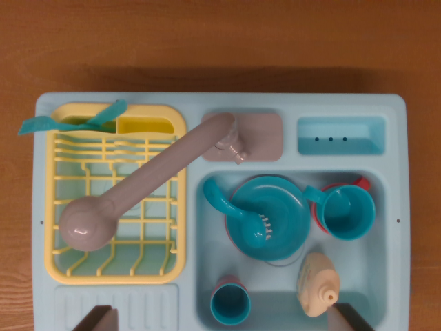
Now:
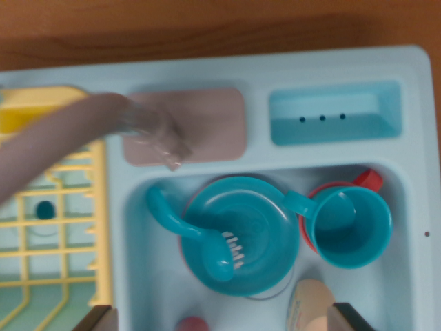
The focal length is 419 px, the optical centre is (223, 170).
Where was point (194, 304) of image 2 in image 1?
[232, 266]
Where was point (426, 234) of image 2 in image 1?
[398, 220]
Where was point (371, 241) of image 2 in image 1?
[361, 224]
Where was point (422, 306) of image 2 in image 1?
[393, 269]
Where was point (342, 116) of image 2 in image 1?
[344, 138]
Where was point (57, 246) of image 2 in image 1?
[139, 217]
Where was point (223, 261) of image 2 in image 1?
[258, 233]
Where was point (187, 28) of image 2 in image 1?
[235, 69]
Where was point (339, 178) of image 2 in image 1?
[340, 182]
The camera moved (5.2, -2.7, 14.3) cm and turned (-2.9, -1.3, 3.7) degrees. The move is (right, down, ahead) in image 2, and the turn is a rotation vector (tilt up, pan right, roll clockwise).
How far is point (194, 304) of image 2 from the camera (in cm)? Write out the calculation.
In image 1: (232, 266)
Lens distortion: small
With the camera's turn undone = (232, 266) rotated by (2.9, 1.3, -3.7) degrees = (247, 243)
Parallax in y = 243 − 304 = -61 px
Pixels from centre = 243 − 170 = 73 px
Depth = (focal length × move down − pixels from centre × move ahead) ÷ parallax = (419 × (-2.7) − 73 × 14.3) ÷ (-61) = (-1131.3 − 1043.9) ÷ (-61) = -2175.2 ÷ (-61) = 35.7 cm
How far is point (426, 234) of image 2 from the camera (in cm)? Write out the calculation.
In image 1: (398, 220)
Lens distortion: small
With the camera's turn undone = (398, 220) rotated by (2.9, 1.3, -3.7) degrees = (411, 187)
Parallax in y = 187 − 234 = -47 px
Pixels from centre = 187 − 170 = 17 px
Depth = (focal length × move down − pixels from centre × move ahead) ÷ parallax = (419 × (-2.7) − 17 × 14.3) ÷ (-47) = (-1131.3 − 243.1) ÷ (-47) = -1374.4 ÷ (-47) = 29.2 cm
